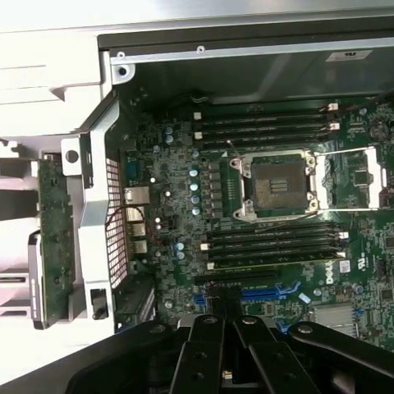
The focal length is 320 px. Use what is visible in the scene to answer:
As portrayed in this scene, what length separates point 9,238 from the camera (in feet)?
1.206

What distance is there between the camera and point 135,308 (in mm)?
256

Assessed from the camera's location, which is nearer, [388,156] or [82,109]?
[82,109]

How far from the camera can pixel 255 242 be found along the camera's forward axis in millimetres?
347

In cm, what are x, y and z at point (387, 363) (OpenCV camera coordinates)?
(5.0, 4.4, 8.2)

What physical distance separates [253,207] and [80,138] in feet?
0.647

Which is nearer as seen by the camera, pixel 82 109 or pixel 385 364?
pixel 385 364

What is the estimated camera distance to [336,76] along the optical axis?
0.929 ft

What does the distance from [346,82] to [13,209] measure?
1.126ft

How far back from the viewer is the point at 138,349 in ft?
0.307

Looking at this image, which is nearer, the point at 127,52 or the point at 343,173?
the point at 127,52

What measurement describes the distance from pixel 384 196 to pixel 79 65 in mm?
292

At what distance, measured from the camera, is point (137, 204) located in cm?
32.3

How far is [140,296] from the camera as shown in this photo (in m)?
0.287

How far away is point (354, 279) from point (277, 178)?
0.142 m

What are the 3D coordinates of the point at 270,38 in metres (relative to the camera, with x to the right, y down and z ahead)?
(0.047, -0.102, 0.206)

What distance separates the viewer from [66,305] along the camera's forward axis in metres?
0.334

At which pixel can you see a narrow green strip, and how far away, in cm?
(55, 238), 30.8 cm
